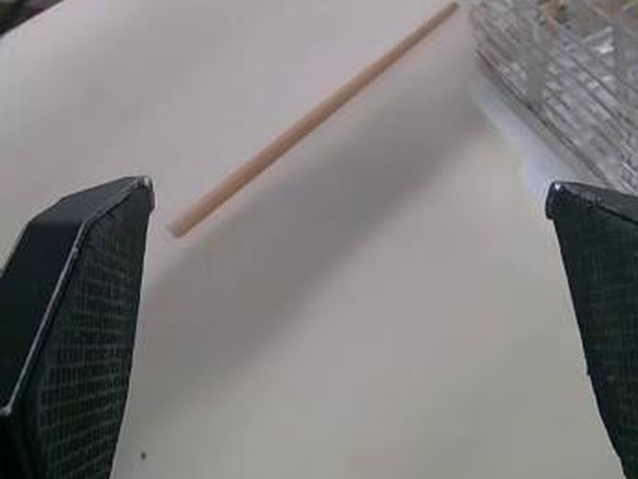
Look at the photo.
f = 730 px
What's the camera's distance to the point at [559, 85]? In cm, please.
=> In camera coordinates, the point at [559, 85] has a depth of 32.8 centimetres.
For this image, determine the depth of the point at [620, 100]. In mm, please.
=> Seen from the camera, the point at [620, 100] lies at a depth of 275 millimetres.
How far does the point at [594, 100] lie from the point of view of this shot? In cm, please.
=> The distance from the camera to the point at [594, 100] is 30.4 centimetres.
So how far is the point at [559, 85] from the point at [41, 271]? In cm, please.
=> The distance of the point at [559, 85] from the point at [41, 271] is about 30.1 centimetres.
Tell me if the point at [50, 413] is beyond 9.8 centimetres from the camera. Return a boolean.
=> False
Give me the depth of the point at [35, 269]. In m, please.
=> In camera coordinates, the point at [35, 269] has a depth of 0.069 metres.
